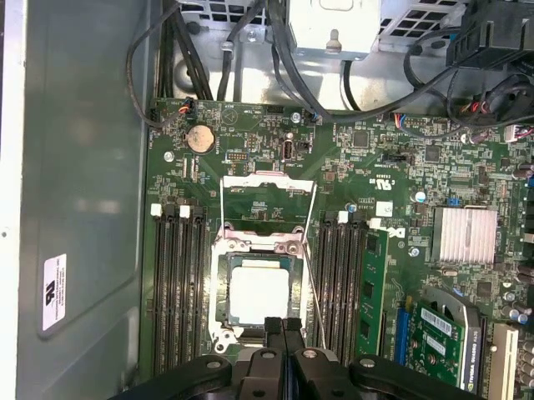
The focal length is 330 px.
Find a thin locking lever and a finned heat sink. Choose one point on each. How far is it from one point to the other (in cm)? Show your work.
Thin locking lever: pixel (317, 302), depth ≈ 25.7 cm
Finned heat sink: pixel (463, 234), depth ≈ 25.4 cm
Difference in the image plane ≈ 12.4 cm
Depth difference = 25.7 - 25.4 = 0.3 cm
Straight-line distance = √(difference in the image plane² + depth difference²) = √(12.4² + 0.3²) = 12.4 cm
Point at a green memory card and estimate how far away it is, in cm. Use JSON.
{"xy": [371, 292], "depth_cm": 23.8}
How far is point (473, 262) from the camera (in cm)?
25.8
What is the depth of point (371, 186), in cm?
25.8
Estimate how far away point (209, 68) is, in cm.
26.5
